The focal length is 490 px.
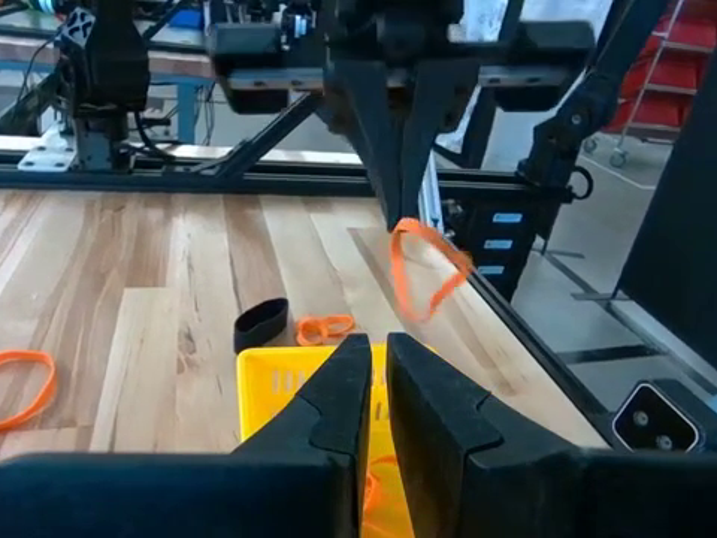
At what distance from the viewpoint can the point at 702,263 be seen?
194.3 cm

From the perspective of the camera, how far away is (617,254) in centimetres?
280.8

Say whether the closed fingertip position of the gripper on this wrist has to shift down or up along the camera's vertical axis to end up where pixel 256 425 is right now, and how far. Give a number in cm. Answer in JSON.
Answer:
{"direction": "down", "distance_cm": 5.5}

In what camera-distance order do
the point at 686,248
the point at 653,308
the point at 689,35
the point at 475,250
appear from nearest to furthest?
the point at 475,250 < the point at 686,248 < the point at 653,308 < the point at 689,35

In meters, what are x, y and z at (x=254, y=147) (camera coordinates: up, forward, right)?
(0.143, 0.566, -0.123)

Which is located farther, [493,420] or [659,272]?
[659,272]

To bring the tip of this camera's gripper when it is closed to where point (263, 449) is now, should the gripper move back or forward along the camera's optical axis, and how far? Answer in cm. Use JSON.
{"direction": "back", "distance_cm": 5.3}

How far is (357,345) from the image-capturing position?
9.6 cm

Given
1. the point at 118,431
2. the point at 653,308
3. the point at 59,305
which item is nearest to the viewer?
the point at 118,431

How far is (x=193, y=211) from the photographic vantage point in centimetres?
52.4

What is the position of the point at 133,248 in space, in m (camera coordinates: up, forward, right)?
(0.019, 0.441, -0.210)

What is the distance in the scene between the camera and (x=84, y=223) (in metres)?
0.465

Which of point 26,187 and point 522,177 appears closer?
point 26,187

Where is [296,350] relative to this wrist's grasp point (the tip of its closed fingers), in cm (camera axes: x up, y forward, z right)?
(-2.5, 15.6, -4.0)

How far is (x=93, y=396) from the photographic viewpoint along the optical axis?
28.6 cm

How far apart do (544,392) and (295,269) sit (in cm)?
23.5

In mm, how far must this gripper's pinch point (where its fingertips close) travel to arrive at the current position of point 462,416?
43

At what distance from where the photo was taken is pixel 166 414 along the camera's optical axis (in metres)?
0.284

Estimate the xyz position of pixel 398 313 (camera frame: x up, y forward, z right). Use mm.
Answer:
(-38, 417, 33)

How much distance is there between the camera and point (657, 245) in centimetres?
215.2

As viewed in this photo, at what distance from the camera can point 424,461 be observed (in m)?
0.075

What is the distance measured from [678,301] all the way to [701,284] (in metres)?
0.124

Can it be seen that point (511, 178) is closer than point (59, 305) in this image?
No

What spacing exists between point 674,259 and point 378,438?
2.217 m

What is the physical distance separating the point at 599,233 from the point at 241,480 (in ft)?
11.024

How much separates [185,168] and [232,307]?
0.861 feet

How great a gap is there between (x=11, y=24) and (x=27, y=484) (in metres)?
1.921
